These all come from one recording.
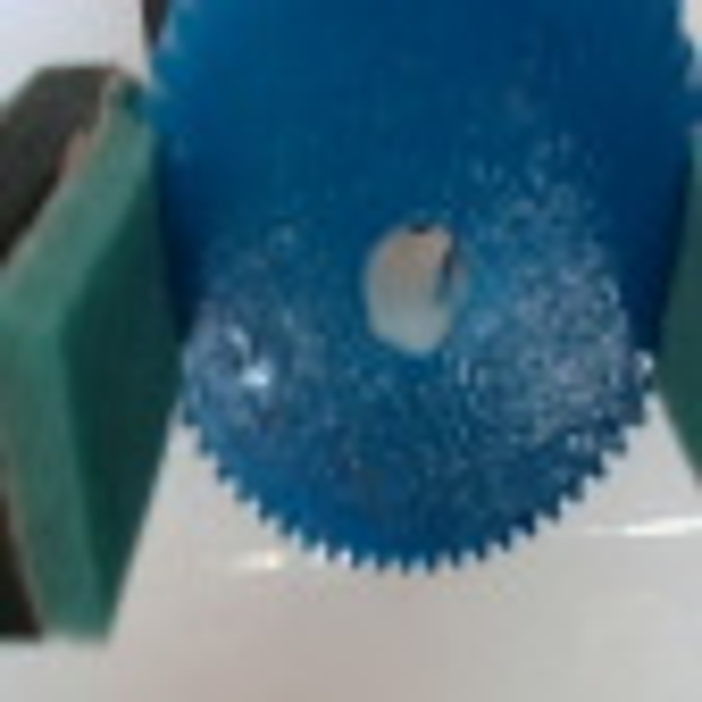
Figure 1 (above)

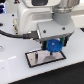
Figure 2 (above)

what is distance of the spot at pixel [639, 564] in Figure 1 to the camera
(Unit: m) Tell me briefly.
The camera is 0.372 m from the spot at pixel [639, 564] in Figure 1.
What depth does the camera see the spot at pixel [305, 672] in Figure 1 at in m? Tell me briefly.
Roughly 0.407 m from the viewpoint.
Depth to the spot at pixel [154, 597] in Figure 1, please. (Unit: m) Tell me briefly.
Roughly 0.387 m from the viewpoint.
